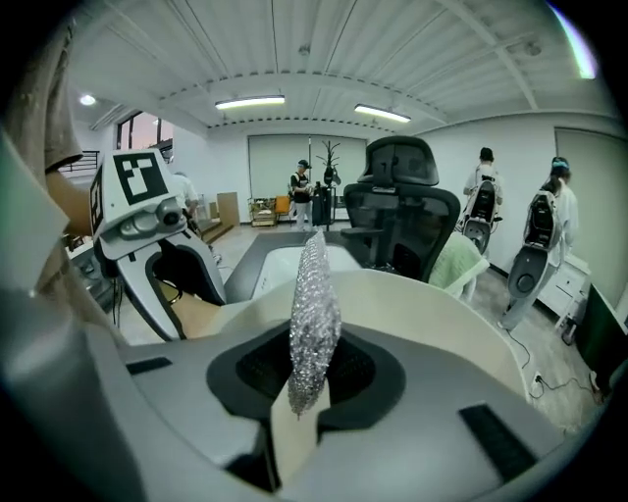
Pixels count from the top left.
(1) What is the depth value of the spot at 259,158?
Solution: About 355.0 centimetres
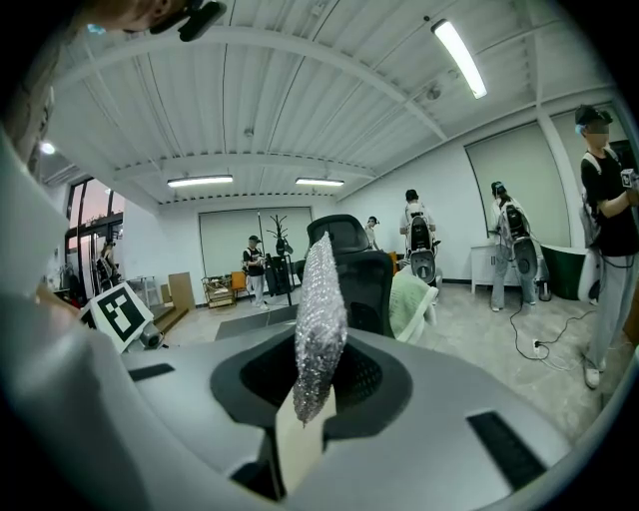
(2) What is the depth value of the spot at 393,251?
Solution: About 349.1 centimetres
